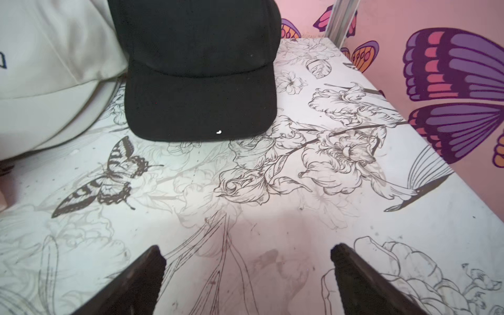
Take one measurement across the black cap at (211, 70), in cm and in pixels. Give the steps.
Actual span ≈ 17.6 cm
Opposite edges: (128, 70), (273, 70)
Span in the image = 273 − 128 = 145 px
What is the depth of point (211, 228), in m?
0.149
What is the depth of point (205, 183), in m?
0.173
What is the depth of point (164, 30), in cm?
16.6
